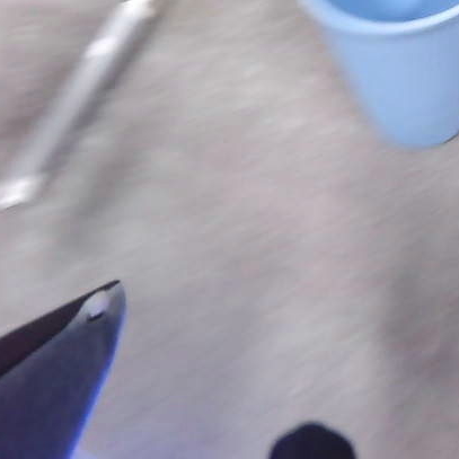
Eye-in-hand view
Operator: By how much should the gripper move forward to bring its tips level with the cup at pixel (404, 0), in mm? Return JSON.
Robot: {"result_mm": 160}
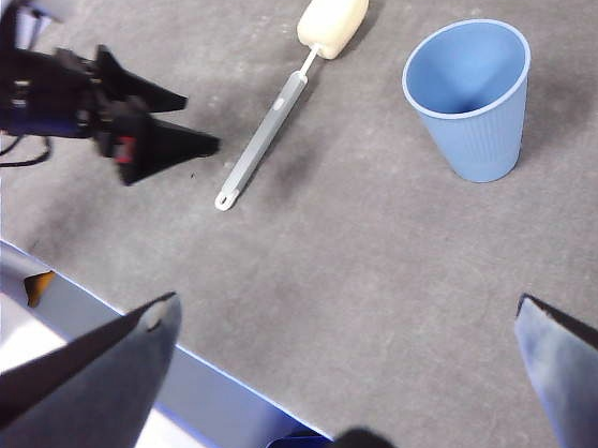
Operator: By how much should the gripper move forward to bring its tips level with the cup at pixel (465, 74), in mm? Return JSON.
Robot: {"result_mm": 262}
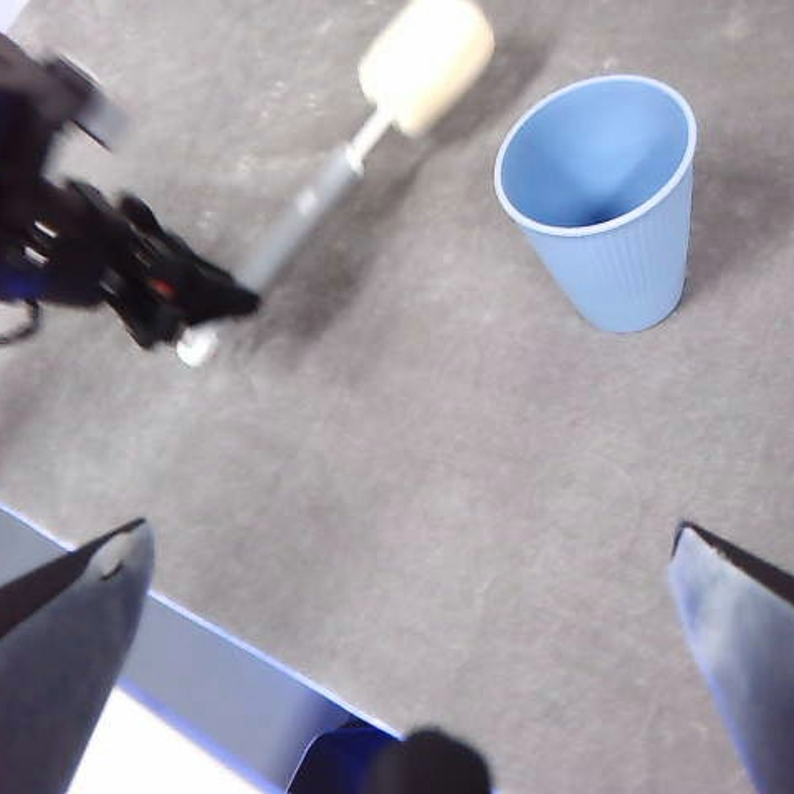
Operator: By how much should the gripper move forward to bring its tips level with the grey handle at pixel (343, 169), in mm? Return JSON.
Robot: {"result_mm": 377}
